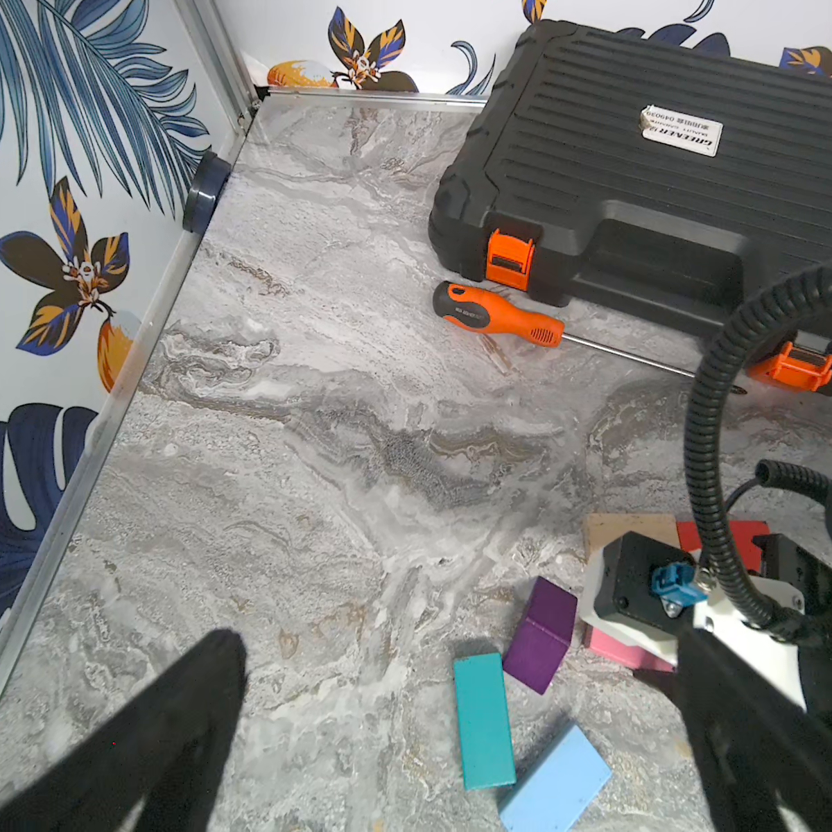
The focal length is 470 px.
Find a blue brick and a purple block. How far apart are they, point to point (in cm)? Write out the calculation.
Blue brick: pixel (478, 674), depth ~ 28.0 cm
Purple block: pixel (542, 639), depth ~ 27.7 cm
Difference across the image ~ 4.4 cm
Depth difference = 28.0 - 27.7 = 0.3 cm
Distance = sqrt(difference across the image**2 + depth difference**2) = sqrt(4.4**2 + 0.3**2) = 4.4 cm
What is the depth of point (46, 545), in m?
0.362
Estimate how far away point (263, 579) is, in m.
0.318
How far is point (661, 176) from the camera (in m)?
0.365
